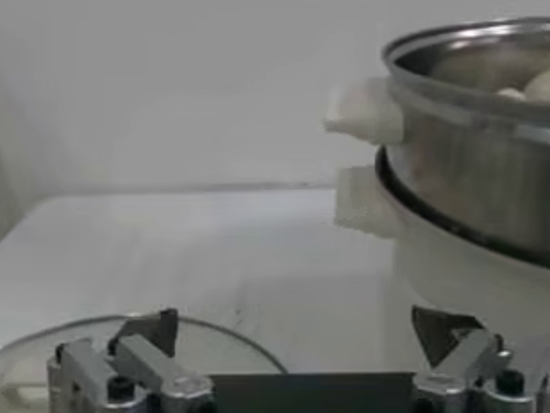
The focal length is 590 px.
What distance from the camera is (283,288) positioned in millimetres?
524

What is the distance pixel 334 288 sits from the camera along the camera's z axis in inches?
20.48

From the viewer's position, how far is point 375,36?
2.140 feet

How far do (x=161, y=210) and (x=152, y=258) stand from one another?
113 mm

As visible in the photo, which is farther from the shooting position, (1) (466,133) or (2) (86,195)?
(2) (86,195)

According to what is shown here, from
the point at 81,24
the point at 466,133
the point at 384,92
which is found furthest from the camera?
the point at 81,24

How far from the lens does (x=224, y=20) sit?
65.3 cm

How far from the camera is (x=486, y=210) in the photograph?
272mm

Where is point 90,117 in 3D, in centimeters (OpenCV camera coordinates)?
(-22.5, -10.8, 70.4)

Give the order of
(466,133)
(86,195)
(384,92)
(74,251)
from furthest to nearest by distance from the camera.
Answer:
(86,195) → (74,251) → (384,92) → (466,133)

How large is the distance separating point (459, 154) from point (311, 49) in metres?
0.417

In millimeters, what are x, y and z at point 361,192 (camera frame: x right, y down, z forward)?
(55, -9, 375)

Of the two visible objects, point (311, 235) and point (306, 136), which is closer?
point (311, 235)

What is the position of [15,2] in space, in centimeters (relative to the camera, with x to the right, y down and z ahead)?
(-29.7, -23.2, 65.3)

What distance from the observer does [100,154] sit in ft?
2.371

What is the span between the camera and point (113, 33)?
26.07 inches

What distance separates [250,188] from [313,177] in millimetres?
78

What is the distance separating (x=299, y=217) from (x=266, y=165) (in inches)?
3.95

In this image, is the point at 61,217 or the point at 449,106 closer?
the point at 449,106

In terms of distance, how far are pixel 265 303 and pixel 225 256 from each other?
9.0 centimetres

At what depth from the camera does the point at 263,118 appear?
69.7cm

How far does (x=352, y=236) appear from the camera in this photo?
1.986 ft

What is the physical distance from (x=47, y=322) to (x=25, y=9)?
0.374m
